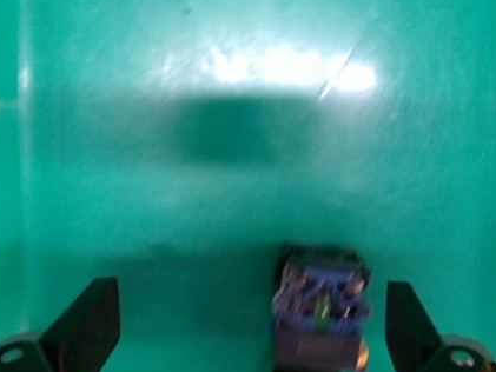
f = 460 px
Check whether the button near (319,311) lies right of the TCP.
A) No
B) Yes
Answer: B
